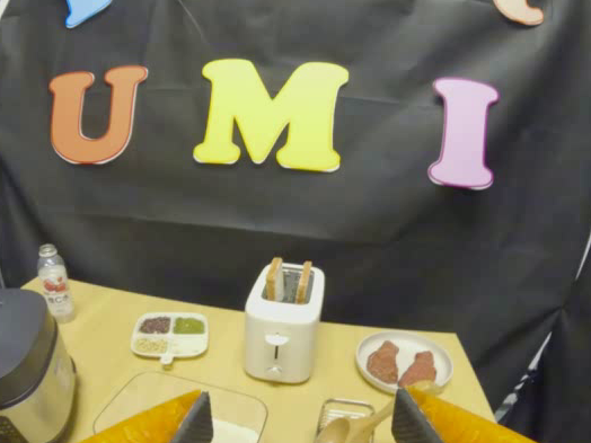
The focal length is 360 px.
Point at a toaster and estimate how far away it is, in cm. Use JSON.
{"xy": [283, 321], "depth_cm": 56.5}
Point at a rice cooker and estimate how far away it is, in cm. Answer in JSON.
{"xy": [7, 398], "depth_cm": 29.5}
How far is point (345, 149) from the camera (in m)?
0.824
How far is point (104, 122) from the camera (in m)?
0.813
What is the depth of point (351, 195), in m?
0.849
